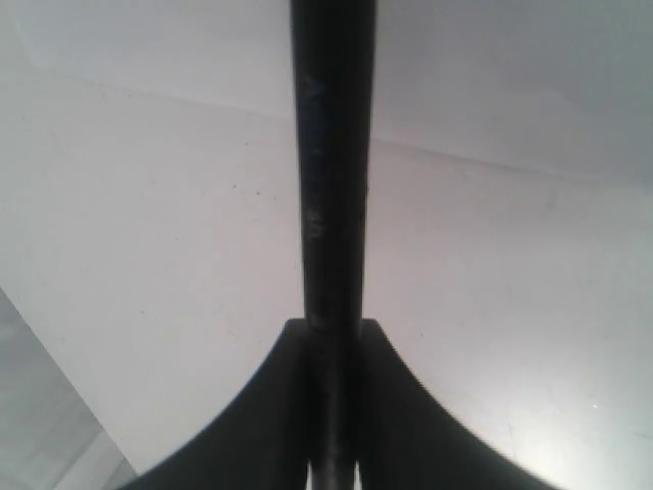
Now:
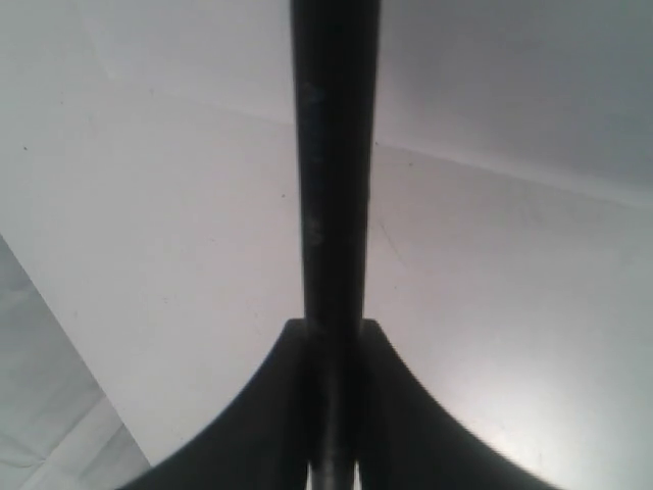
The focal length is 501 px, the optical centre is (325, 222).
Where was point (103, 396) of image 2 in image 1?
[102, 430]
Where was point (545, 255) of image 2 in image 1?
[476, 212]
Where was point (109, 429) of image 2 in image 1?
[110, 464]
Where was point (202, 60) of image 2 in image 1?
[143, 59]
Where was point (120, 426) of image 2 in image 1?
[122, 460]
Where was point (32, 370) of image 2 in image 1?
[26, 405]
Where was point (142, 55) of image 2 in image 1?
[89, 62]
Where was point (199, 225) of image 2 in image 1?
[163, 228]
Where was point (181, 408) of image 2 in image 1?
[173, 429]
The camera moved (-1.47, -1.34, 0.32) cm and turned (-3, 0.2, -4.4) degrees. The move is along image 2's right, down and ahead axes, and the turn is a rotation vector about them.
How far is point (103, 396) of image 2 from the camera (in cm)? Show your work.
Same point in image 1: (102, 430)
Lens distortion: small
Without the rotation = (102, 430) rotated by (3, -0.2, 4.4) degrees = (90, 383)
Shift in x = 90 - 103 = -13 px
Pixels from centre = 90 - 325 = -235 px
Depth = (focal length * move right - pixels from centre * move ahead) / shift = (501 * (-1.47) - (-235) * 0.32) / (-13) = (-736.47 - (-75.2)) / (-13) = -661.27 / (-13) = 50.9 cm
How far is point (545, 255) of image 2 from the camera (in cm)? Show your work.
Same point in image 1: (476, 212)
Lens distortion: small
Without the rotation = (476, 212) rotated by (3, -0.2, 4.4) degrees = (476, 197)
Shift in x = 476 - 545 = -69 px
Pixels from centre = 476 - 325 = 151 px
Depth = (focal length * move right - pixels from centre * move ahead) / shift = (501 * (-1.47) - 151 * 0.32) / (-69) = (-736.47 - 48.32) / (-69) = -784.79 / (-69) = 11.4 cm
